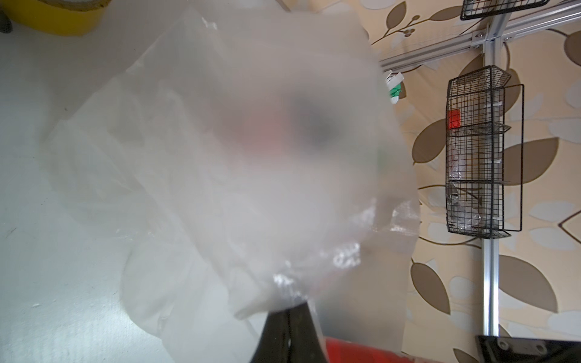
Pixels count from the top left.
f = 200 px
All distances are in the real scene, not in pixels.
* **Euclidean distance pixel (93, 49) to pixel (63, 24):** 29 mm
* **pixel (63, 24) depth:** 171 mm
* **pixel (515, 26) distance from lens:** 513 mm
* **pixel (56, 301) camera range:** 182 mm
* **Euclidean pixel (449, 155)–pixel (150, 19):** 677 mm
* **pixel (93, 49) observed depth:** 200 mm
* **pixel (449, 155) or pixel (150, 19) in front:** pixel (150, 19)
* **sensor-to-pixel (471, 283) distance:** 581 mm
